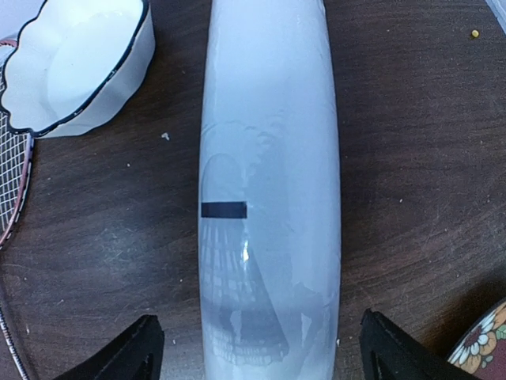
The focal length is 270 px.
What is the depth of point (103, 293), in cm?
16.0
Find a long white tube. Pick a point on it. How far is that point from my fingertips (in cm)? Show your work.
Where the fingertips would meet: pixel (261, 332), depth ≈ 9.2 cm
Long white tube: pixel (269, 214), depth ≈ 9.3 cm
Ahead = object depth - fingertip depth = 9.3 - 9.2 = 0.1 cm
Right of the fingertips ≈ 0.3 cm
Down from the fingertips ≈ -4.6 cm
Straight-line distance = sqrt(ahead^2 + right^2 + down^2) = sqrt(0.1^2 + 0.3^2 + (-4.6)^2) = 4.6 cm
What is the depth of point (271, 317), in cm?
9.1
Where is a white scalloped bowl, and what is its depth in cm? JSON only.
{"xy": [80, 61], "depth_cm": 16.7}
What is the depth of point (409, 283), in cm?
14.7
